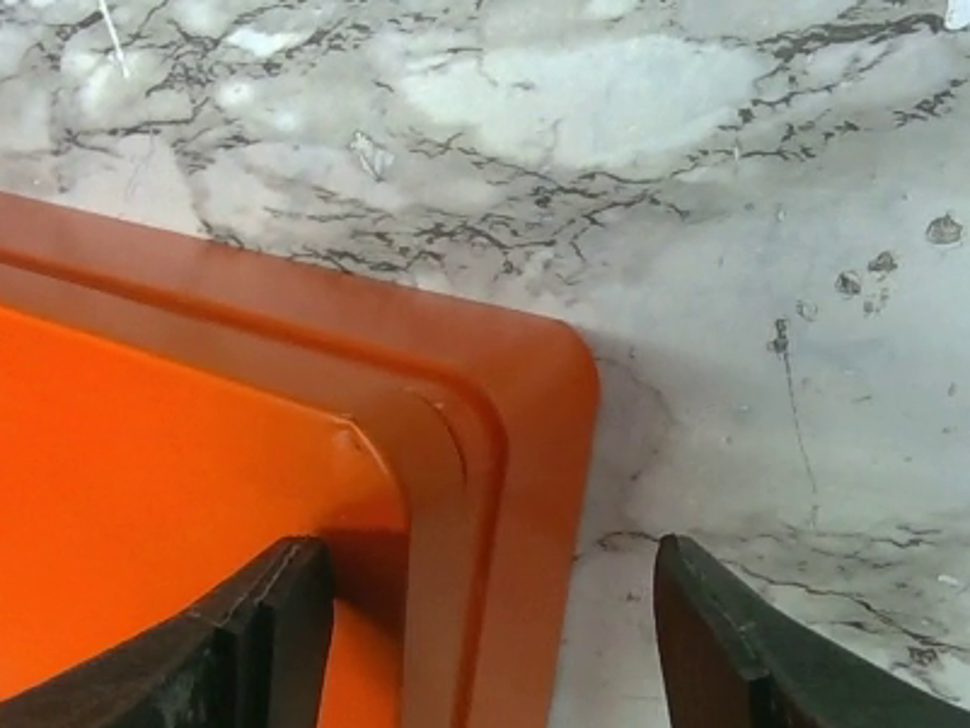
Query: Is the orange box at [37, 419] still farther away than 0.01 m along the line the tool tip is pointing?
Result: yes
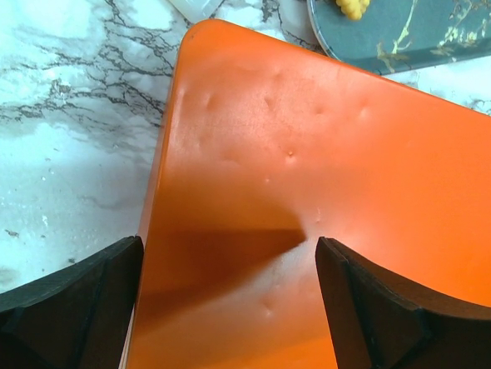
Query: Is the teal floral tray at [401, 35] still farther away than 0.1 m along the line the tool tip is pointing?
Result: yes
